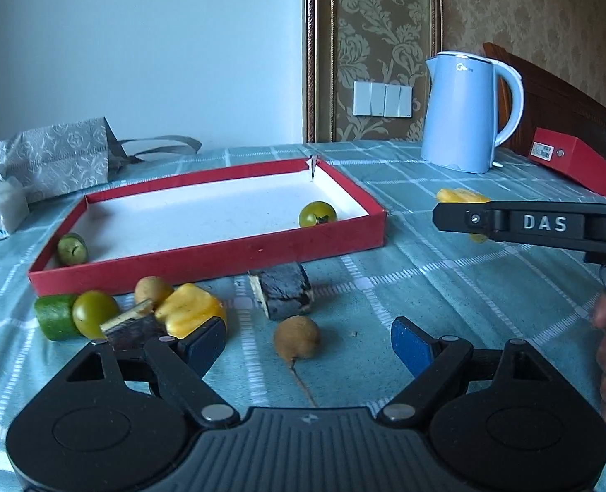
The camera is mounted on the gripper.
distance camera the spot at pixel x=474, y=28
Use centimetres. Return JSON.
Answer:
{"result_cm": 72.1}
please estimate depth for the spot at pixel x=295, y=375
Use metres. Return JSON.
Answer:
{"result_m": 0.161}
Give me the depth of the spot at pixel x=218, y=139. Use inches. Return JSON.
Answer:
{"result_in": 29.8}
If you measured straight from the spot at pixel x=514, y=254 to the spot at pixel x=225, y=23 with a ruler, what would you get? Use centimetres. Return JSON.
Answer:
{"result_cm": 77.8}
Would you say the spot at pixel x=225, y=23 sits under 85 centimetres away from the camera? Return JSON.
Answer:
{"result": true}
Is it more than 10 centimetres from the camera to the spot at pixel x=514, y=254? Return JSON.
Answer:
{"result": true}
